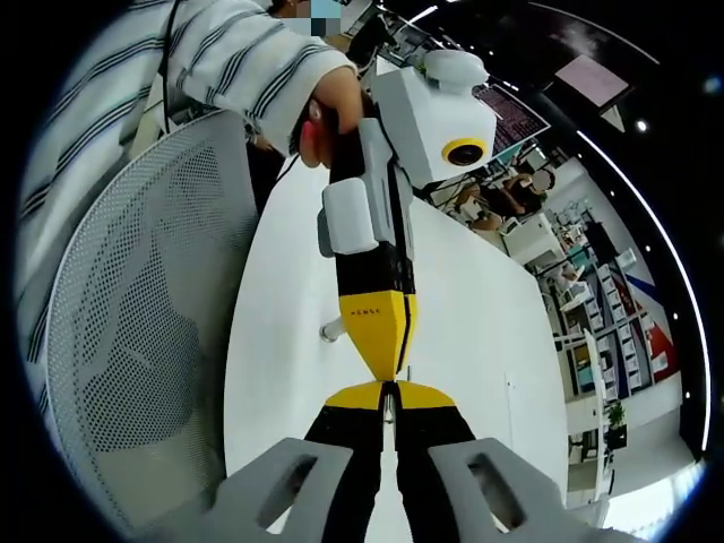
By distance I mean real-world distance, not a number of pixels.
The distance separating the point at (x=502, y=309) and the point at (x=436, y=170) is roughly 24 in.
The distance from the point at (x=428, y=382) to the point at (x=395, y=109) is 14 in.
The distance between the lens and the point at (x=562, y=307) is 130 in.
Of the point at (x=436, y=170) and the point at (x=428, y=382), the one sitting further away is the point at (x=428, y=382).
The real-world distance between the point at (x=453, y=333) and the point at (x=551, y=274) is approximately 154 in.
